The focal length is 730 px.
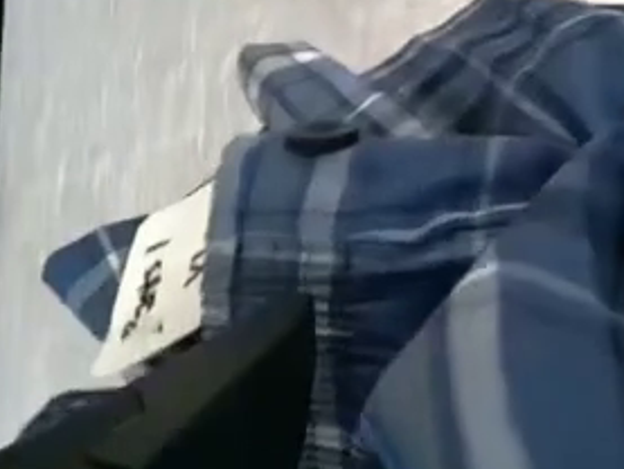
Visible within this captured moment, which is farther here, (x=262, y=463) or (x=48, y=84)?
(x=48, y=84)

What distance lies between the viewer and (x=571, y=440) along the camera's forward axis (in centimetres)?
7.8

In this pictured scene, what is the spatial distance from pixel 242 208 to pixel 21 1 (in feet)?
0.898

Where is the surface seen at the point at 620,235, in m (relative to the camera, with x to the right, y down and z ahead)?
(0.039, 0.000, 0.086)

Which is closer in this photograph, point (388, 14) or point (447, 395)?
point (447, 395)

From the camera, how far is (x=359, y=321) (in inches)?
4.57

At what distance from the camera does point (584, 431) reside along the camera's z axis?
78mm

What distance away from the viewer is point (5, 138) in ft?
1.091

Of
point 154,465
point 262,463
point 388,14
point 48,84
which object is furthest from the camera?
point 48,84

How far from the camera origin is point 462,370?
0.086m

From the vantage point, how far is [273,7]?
297 millimetres

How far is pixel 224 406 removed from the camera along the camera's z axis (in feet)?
0.241

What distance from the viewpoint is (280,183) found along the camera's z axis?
0.420 ft

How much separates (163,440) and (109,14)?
29.8cm

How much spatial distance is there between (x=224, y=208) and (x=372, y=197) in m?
0.029

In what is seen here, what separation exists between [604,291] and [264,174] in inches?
2.59

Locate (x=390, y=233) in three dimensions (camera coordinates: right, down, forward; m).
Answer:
(0.013, 0.000, 0.115)

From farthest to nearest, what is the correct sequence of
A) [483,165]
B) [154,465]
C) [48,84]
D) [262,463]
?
[48,84], [483,165], [262,463], [154,465]

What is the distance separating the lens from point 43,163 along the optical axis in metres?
0.320

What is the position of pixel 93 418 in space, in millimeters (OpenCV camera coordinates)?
(-19, 16, 71)

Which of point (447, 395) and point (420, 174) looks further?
point (420, 174)

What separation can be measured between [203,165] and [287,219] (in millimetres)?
168

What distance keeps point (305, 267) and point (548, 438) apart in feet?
0.174
